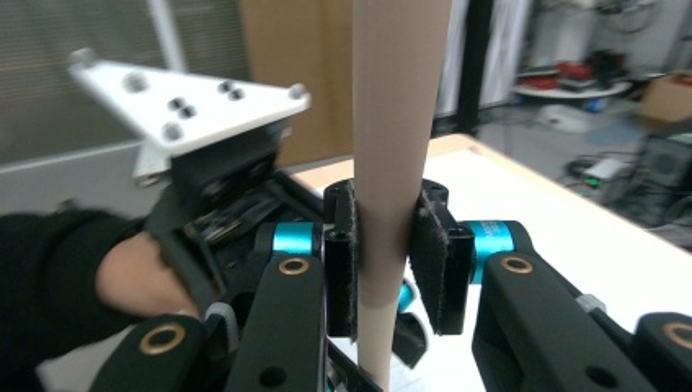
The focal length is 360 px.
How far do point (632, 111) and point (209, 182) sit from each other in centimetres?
325.2

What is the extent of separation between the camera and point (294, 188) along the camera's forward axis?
0.192 m

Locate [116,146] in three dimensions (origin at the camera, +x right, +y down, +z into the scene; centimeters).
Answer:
(-144.2, -30.9, 221.8)

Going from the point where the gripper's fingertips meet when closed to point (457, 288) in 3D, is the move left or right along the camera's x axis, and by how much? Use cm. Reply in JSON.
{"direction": "right", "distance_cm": 1.7}

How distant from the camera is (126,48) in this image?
6.494 feet

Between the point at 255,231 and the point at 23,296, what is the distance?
19.3 cm

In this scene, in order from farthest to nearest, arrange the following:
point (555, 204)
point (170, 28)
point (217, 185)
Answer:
point (170, 28) > point (555, 204) > point (217, 185)

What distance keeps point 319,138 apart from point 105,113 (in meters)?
1.295

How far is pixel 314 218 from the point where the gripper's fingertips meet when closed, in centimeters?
7.9

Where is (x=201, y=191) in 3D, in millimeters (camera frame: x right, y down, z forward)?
(-63, -1, 155)

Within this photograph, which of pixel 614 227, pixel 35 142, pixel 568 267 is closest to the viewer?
pixel 568 267

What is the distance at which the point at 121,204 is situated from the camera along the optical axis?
69.17 inches

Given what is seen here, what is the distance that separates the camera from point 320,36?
70.01 inches

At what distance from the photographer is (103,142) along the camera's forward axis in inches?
85.93

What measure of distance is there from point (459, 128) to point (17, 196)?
226.6 centimetres

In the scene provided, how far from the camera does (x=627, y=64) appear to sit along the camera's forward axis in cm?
288.8

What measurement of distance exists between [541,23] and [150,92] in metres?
3.296

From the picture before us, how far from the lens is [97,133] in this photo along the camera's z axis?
2143 mm

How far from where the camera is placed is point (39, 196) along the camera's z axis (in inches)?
73.13

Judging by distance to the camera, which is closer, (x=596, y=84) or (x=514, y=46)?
(x=514, y=46)

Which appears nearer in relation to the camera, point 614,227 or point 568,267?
point 568,267

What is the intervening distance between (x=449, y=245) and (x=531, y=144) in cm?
242.9

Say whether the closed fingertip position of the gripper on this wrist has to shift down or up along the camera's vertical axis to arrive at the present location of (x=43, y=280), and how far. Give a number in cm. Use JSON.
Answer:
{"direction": "down", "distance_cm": 5.2}

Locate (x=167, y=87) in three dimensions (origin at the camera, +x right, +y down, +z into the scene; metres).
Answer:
(-0.077, -0.046, 0.152)

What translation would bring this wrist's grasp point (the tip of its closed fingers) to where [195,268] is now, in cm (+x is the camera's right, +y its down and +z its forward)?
(-7.5, 2.6, 4.3)

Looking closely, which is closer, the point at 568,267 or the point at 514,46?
the point at 568,267

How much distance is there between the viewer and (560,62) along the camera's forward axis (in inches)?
102.86
